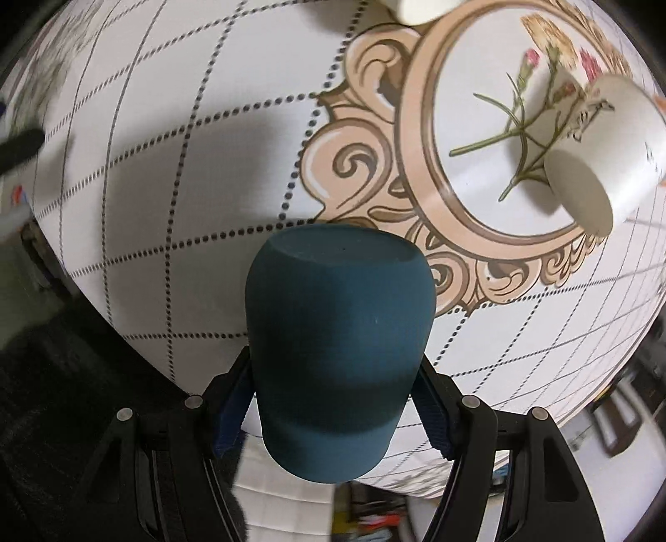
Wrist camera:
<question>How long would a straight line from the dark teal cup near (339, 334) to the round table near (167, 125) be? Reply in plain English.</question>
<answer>My estimate is 13.2 cm.</answer>
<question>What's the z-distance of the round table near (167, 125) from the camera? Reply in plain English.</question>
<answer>9.4 cm or so.</answer>
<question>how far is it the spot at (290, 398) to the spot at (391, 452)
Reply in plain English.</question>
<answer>Roughly 21.0 cm.</answer>
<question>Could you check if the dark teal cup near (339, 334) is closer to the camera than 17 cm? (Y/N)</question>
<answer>Y</answer>
